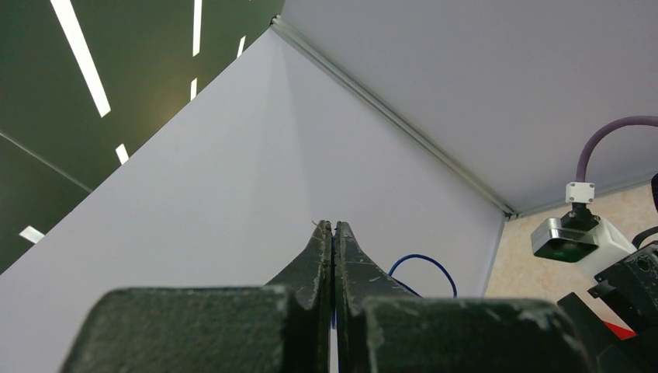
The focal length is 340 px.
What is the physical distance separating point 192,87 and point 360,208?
2630 mm

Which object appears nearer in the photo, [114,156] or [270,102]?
[270,102]

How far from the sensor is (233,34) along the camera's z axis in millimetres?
3038

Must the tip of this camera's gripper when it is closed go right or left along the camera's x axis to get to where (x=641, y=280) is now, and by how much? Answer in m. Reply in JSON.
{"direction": "right", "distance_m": 0.225}

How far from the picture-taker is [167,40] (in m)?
2.42

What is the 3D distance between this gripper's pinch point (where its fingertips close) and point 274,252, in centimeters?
65.5

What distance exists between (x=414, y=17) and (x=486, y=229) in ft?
2.19

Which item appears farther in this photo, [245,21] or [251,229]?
[245,21]

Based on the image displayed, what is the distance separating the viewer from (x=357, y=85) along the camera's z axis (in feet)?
3.31

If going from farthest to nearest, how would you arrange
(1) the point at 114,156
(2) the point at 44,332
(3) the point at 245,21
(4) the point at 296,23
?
(3) the point at 245,21 > (1) the point at 114,156 > (4) the point at 296,23 > (2) the point at 44,332

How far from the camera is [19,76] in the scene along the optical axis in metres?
1.73

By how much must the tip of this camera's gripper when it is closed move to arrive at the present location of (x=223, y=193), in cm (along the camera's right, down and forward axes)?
(-25.5, -0.2, 62.2)

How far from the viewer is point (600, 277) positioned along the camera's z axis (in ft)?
0.97

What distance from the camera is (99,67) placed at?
2089 millimetres

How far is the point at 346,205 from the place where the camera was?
88.8 centimetres

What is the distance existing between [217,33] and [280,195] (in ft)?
8.39

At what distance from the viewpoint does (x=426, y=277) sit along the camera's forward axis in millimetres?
905

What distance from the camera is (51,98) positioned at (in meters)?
1.94

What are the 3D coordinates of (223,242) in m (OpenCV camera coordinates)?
(-0.246, 0.124, 0.738)

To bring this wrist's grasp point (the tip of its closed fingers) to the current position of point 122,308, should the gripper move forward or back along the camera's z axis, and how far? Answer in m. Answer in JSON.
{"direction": "back", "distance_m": 0.116}

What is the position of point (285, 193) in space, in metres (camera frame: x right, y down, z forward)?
(-0.120, 0.018, 0.831)

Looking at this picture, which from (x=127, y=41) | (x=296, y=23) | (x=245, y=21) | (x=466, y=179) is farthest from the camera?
(x=245, y=21)

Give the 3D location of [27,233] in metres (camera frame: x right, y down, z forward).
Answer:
(-2.156, 0.330, 2.328)

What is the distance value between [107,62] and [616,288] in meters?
2.64

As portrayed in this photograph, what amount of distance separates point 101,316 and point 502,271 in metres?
1.05

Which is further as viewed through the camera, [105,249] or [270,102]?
[270,102]

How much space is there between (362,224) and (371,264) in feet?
2.62
